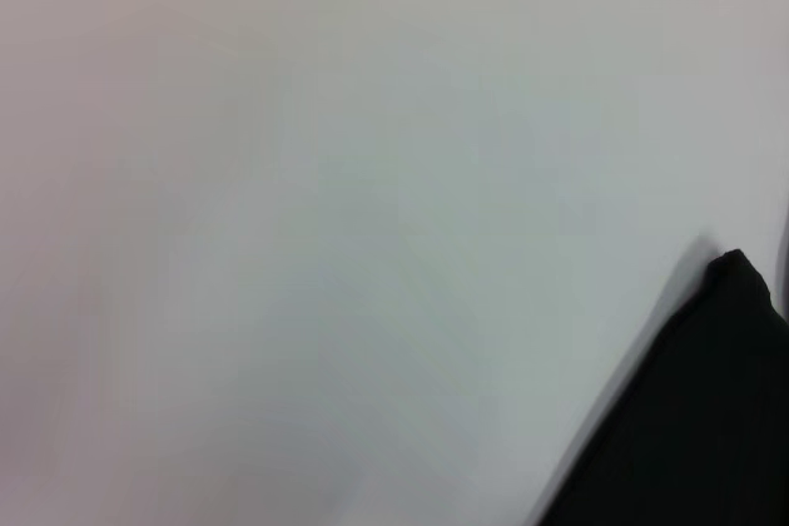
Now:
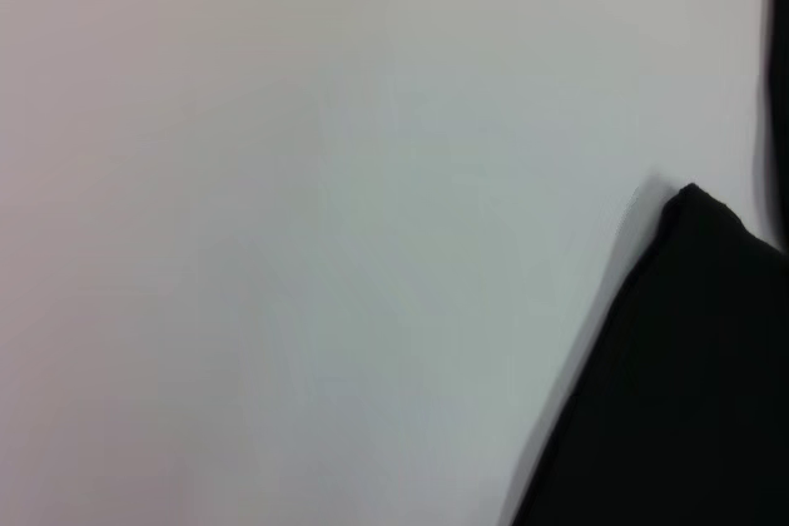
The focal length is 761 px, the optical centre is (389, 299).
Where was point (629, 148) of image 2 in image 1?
[690, 204]
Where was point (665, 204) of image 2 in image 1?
[710, 263]
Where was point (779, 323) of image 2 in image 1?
[783, 393]
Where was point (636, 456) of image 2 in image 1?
[657, 480]
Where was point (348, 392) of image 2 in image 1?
[432, 353]
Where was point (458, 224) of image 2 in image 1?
[547, 228]
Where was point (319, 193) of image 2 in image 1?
[440, 163]
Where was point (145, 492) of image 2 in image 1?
[244, 396]
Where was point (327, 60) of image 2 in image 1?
[468, 46]
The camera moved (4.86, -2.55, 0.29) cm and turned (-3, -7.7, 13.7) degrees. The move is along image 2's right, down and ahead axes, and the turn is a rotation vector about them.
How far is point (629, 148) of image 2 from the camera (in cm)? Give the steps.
Match in image 1: (690, 204)
Lens distortion: small
Without the rotation = (690, 204) rotated by (3, 7.7, -13.7) degrees = (779, 69)
Shift in x = 779 - 629 = 150 px
Pixels from centre = 779 - 389 = 390 px
Depth = (focal length * move right - pixels from centre * move ahead) / shift = (761 * 4.86 - 390 * 0.29) / 150 = (3698.46 - 113.1) / 150 = 3585.36 / 150 = 23.9 cm
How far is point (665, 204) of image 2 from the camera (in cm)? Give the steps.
Match in image 1: (710, 263)
Lens distortion: small
Without the rotation = (710, 263) rotated by (3, 7.7, -13.7) degrees = (816, 126)
Shift in x = 816 - 665 = 151 px
Pixels from centre = 816 - 389 = 427 px
Depth = (focal length * move right - pixels from centre * move ahead) / shift = (761 * 4.86 - 427 * 0.29) / 151 = (3698.46 - 123.83) / 151 = 3574.63 / 151 = 23.7 cm
